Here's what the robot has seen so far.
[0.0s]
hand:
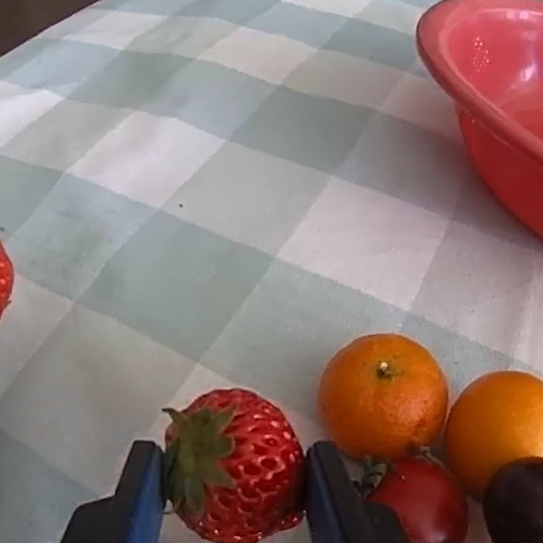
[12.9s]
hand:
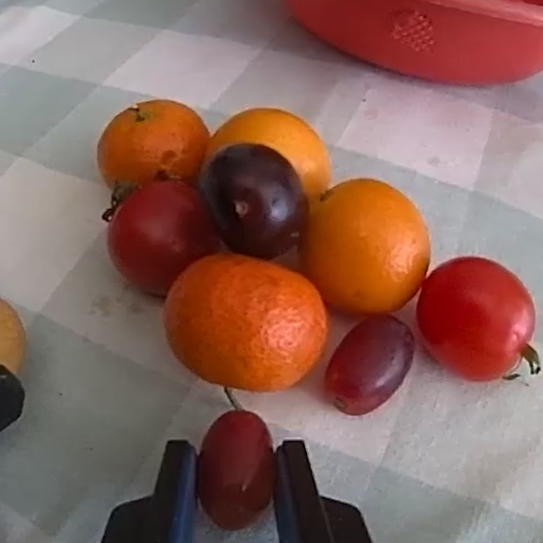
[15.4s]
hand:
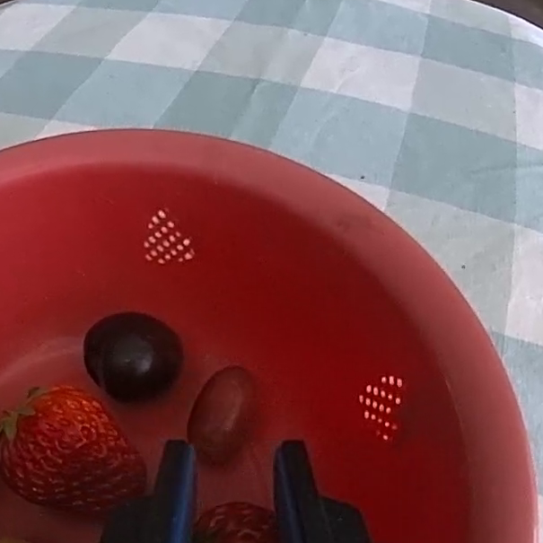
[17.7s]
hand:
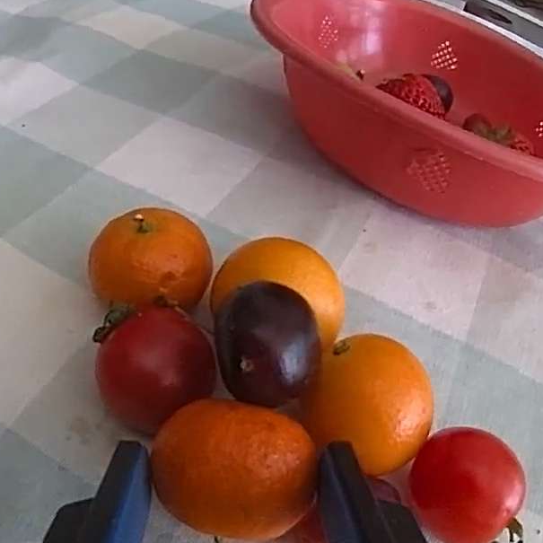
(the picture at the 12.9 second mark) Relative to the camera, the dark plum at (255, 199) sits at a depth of 0.12 m.
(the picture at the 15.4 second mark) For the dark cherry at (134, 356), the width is 0.03 m.
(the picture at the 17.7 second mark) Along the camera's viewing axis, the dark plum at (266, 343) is 0.12 m out.
